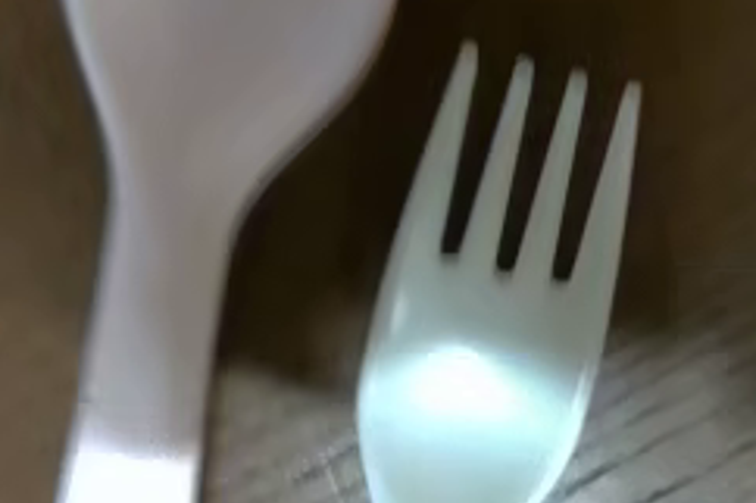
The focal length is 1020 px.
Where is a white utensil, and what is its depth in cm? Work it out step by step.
Location: (482, 335)
Opposite edges: (364, 457), (540, 498)
Apparent size = √((540 - 364)² + (498 - 457)²) = 181 px
Actual size ≈ 2.2 cm
Distance from the camera = focal length × actual size / apparent size = 1020 × 2.2 / 181 = 12.4 cm
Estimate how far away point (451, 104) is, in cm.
11.0
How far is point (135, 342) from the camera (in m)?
0.120
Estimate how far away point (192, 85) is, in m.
0.111
